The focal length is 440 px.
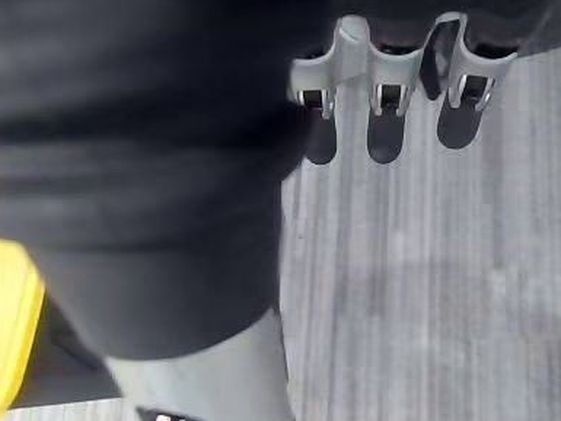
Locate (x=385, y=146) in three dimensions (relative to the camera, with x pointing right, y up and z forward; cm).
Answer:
(4.5, 2.7, 18.9)

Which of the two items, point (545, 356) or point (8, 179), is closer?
point (8, 179)

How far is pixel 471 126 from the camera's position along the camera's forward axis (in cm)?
16.1

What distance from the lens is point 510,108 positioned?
632mm

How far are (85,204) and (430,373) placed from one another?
24.57 inches

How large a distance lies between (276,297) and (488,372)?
56.7cm

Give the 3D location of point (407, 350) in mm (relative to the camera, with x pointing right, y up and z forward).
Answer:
(186, -204, 613)

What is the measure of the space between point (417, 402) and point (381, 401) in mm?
56

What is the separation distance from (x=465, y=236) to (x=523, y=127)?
174 millimetres

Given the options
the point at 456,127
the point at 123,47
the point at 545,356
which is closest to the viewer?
the point at 123,47

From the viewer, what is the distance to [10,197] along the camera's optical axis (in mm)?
52

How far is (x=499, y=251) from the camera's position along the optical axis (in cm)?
58.0

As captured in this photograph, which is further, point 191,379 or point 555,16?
point 555,16

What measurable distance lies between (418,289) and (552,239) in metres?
0.193

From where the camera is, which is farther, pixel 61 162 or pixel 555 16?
pixel 555 16

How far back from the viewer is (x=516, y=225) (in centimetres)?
57.7

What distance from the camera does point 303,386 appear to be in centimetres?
68.4

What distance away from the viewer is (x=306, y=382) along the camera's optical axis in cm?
68.6

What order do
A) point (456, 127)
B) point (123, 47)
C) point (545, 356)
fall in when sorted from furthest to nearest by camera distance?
1. point (545, 356)
2. point (456, 127)
3. point (123, 47)

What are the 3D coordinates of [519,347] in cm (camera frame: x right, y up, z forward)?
(30.5, -17.3, 51.7)

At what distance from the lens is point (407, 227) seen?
67.7 centimetres

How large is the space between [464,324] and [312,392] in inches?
10.35

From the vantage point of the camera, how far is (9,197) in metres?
0.052
